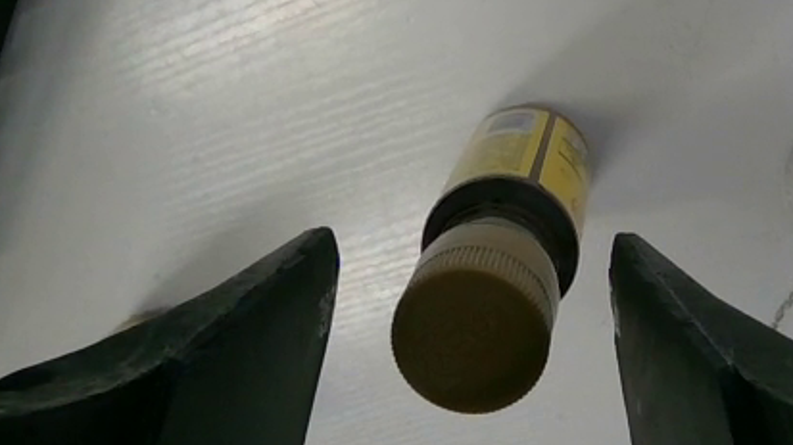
### distance from camera to the tan cap in mm?
130 mm

### From this photo, how wide is the tan cap in mm?
27 mm

